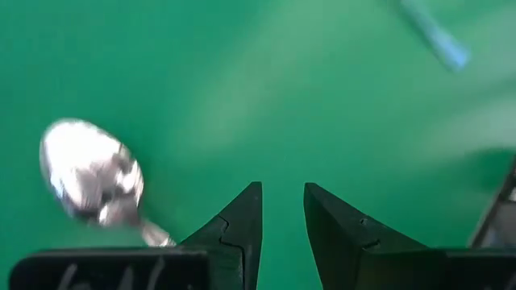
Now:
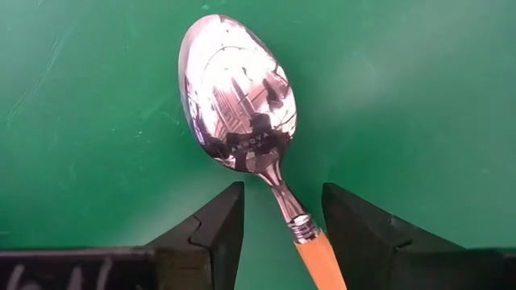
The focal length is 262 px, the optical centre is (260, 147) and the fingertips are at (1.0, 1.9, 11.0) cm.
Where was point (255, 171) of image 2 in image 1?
[122, 221]
